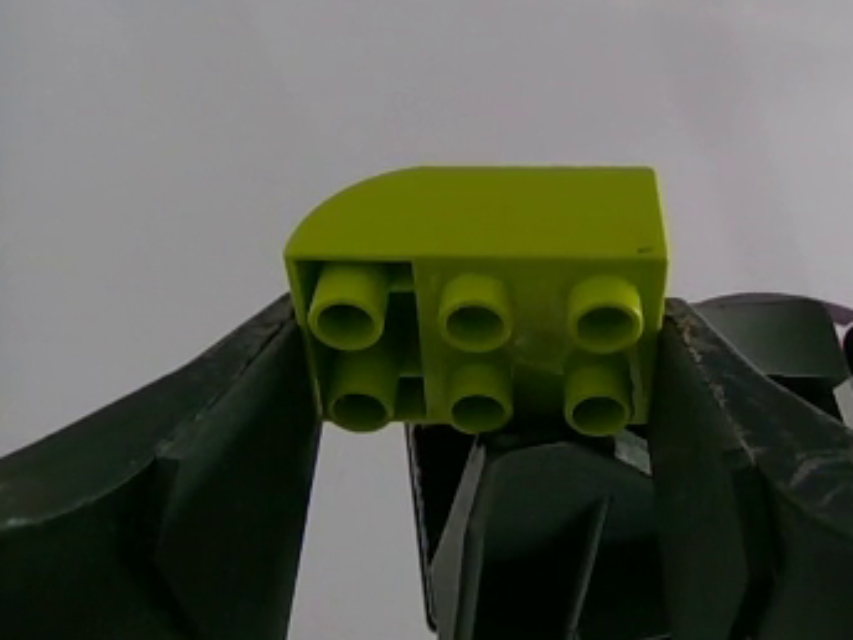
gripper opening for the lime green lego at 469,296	47 mm
